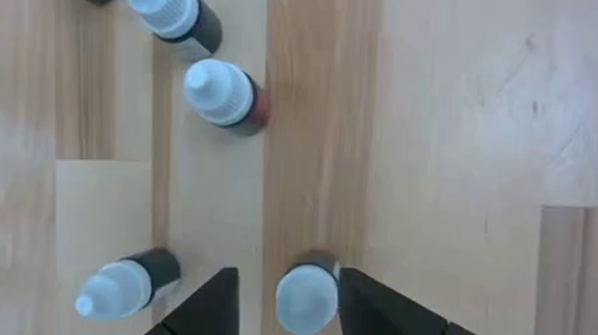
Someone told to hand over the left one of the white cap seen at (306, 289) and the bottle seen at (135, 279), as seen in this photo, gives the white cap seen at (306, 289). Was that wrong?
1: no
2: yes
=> 2
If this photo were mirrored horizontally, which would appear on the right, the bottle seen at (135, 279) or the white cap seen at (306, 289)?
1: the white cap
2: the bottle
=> 2
